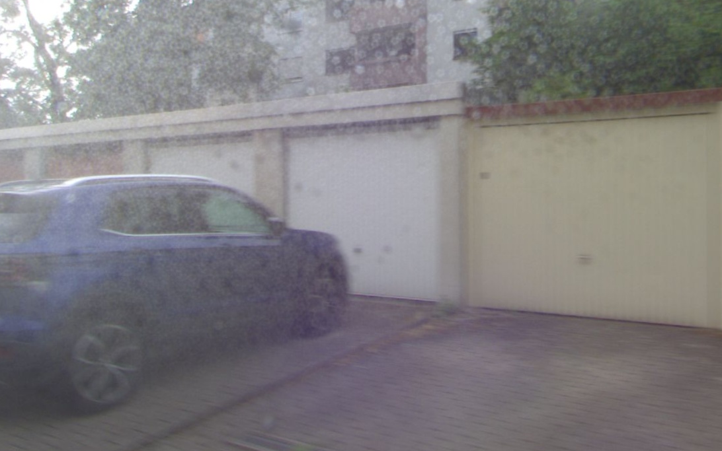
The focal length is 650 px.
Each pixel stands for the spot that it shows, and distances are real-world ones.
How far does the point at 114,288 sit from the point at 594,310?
5148 millimetres

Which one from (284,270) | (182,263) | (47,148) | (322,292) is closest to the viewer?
(182,263)

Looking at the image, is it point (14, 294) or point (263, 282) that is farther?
point (263, 282)

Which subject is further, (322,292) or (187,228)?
(322,292)

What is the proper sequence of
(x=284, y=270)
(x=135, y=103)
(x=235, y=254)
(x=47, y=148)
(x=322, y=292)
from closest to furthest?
(x=235, y=254), (x=284, y=270), (x=322, y=292), (x=47, y=148), (x=135, y=103)

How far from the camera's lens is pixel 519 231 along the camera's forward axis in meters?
7.71

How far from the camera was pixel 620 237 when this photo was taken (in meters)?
7.10

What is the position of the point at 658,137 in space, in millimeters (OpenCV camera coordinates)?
(3169, -910, 6866)

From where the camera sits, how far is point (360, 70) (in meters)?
31.1

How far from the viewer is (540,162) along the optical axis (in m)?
7.55

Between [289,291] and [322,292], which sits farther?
[322,292]

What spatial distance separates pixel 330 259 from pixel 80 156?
24.6 ft

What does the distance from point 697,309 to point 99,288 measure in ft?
18.8

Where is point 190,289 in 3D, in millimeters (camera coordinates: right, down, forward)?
(-1317, 474, 5059)

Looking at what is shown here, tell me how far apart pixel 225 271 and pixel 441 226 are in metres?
3.40

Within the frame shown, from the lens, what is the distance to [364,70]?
102 feet

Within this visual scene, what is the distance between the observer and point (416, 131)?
27.3 feet

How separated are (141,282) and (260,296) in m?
1.31

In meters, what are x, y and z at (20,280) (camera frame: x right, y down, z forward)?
(-2.13, 0.33, 4.09)

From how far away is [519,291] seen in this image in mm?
7724

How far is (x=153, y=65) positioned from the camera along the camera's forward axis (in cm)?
2779

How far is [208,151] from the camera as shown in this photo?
33.9 feet

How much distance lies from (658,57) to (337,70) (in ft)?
82.4
